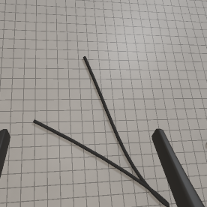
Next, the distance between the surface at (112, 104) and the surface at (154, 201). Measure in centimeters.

19.0

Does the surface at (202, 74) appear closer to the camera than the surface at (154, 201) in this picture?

No.

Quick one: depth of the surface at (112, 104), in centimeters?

36.1

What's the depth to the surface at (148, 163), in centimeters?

34.6

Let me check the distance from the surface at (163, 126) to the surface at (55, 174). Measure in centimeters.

23.1

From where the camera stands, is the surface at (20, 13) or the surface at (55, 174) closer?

surface at (55, 174)

